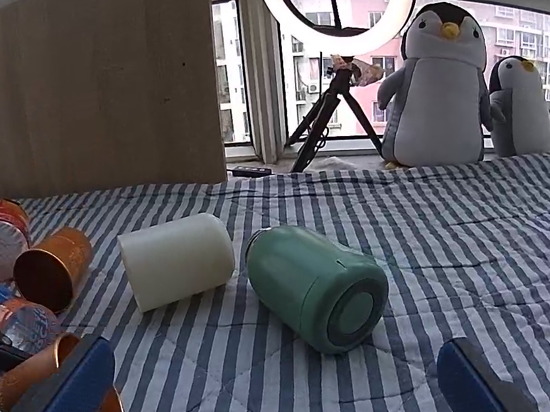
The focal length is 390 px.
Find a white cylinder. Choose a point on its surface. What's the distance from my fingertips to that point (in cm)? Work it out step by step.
Where the fingertips would meet: at (278, 331), depth ≈ 12.9 cm
White cylinder: at (176, 259), depth ≈ 32.3 cm
Ahead = object depth − fingertip depth = 32.3 − 12.9 = 19.4 cm
Right of the fingertips ≈ -8.5 cm
Down from the fingertips ≈ -0.7 cm
Straight-line distance = √(ahead² + right² + down²) = √(19.4² + (-8.5)² + (-0.7)²) = 21.2 cm
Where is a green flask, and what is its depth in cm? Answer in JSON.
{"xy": [326, 290], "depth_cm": 25.0}
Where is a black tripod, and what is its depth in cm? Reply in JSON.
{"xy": [315, 123], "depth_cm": 58.6}
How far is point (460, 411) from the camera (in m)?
0.085
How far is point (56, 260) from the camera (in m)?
0.329
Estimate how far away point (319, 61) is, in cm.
67.5
